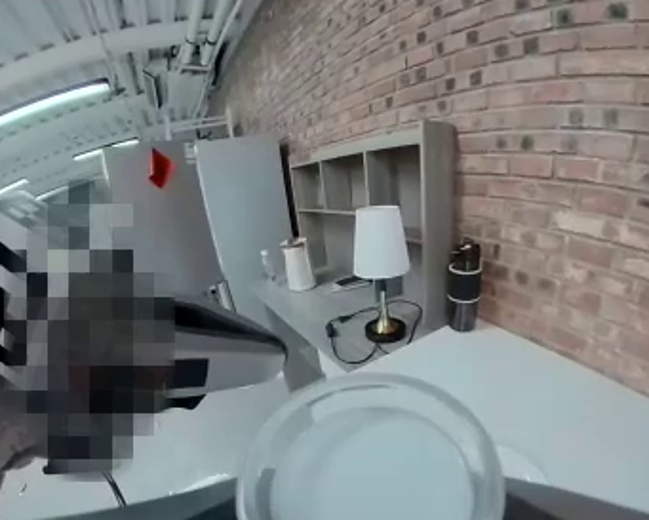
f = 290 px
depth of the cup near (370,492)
1.9 inches.
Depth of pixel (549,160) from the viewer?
21.6 inches.
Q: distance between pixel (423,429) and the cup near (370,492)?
0.7 inches.
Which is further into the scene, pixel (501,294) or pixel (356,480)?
Pixel (501,294).
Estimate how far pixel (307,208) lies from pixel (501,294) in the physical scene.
40.4 inches.
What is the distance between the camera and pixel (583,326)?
19.9 inches.
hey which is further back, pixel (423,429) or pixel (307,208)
Pixel (307,208).
